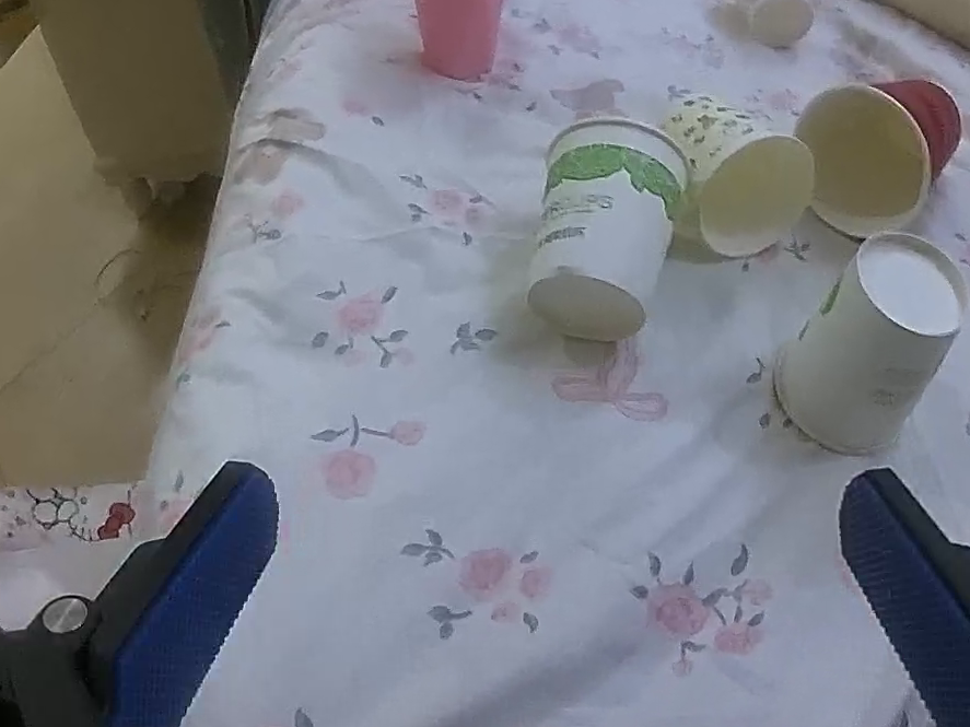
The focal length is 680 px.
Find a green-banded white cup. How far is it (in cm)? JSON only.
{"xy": [603, 242], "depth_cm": 27.2}
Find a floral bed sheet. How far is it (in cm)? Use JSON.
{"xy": [510, 562], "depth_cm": 22.6}
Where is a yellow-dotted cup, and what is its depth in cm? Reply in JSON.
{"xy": [737, 191], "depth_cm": 32.2}
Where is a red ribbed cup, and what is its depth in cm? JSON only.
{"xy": [880, 153], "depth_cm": 33.3}
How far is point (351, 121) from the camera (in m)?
0.38
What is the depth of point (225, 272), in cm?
30.3
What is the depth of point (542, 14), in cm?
49.9
